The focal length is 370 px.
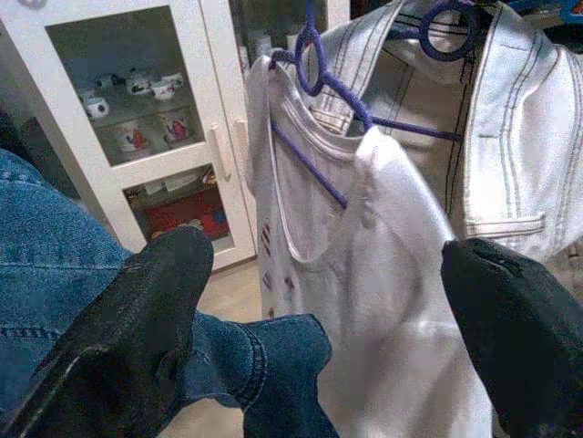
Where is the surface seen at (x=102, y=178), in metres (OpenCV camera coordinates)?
(-0.461, -0.102, 0.877)

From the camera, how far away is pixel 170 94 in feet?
2.959

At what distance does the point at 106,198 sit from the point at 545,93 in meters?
0.917

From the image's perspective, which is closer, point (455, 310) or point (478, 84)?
point (455, 310)

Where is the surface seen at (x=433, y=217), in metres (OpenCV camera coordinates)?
(0.073, -0.002, 0.197)

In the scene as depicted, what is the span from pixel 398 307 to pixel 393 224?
0.059 metres

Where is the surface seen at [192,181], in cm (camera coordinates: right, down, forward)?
(-27.7, -10.7, 99.3)

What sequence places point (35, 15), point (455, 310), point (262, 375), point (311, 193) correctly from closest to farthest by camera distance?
1. point (455, 310)
2. point (262, 375)
3. point (311, 193)
4. point (35, 15)

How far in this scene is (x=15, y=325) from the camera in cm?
14.7

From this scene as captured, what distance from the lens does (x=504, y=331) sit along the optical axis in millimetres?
75

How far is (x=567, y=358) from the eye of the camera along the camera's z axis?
0.060 metres

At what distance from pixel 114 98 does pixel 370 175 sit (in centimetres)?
86.2

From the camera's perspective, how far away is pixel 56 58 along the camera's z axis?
2.384 ft

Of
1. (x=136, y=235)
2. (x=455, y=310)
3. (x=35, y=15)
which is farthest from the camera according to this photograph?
(x=136, y=235)

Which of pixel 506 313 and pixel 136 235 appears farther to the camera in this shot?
pixel 136 235

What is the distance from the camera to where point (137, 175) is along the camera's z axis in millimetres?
905

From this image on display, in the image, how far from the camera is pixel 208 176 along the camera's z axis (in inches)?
39.12

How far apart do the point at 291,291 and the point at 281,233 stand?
62 mm

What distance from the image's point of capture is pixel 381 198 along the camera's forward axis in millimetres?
218

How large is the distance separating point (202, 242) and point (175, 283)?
0.069ft

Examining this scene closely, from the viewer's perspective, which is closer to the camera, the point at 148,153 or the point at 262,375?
the point at 262,375

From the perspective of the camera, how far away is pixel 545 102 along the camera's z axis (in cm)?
22.3

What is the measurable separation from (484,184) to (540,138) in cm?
4.6
